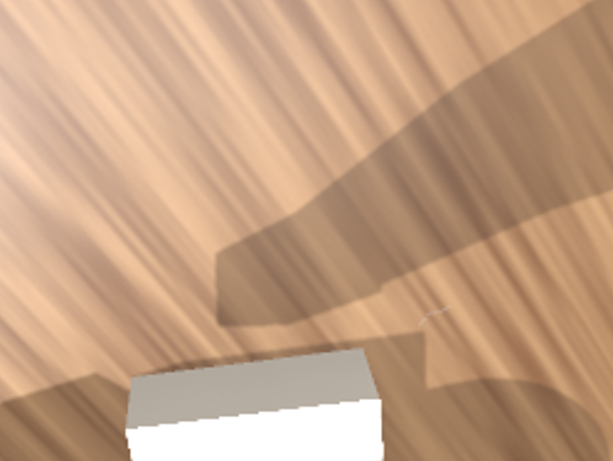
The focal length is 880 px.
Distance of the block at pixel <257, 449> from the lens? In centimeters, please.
Roughly 16.4 cm.
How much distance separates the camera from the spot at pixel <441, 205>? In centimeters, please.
It's about 16.9 cm away.
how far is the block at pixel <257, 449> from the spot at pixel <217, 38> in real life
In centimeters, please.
I'd say 7.5 cm.
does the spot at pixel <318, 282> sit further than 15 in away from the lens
No.
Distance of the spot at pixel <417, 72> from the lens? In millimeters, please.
I'd estimate 159 mm.
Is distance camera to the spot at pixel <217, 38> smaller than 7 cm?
No.
